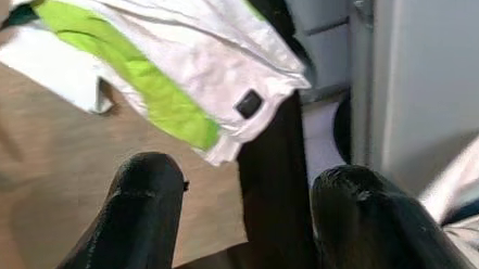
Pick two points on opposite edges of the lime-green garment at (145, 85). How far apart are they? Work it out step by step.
Physical size ≈ 19.6 cm
Opposite edges: (52, 0), (211, 146)
Size in the image = √((211 − 52)² + (146 − 0)²) = 216 px
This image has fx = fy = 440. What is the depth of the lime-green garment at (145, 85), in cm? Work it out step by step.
Distance = focal length × physical size / size in the image = 440 × 19.6 / 216 = 39.9 cm
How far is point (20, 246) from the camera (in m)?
0.466
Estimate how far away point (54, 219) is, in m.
0.456
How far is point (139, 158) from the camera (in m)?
0.093
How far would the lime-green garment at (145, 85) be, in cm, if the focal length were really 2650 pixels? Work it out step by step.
Distance = focal length × physical size / size in the image = 2650 × 19.6 / 216 = 240.5 cm
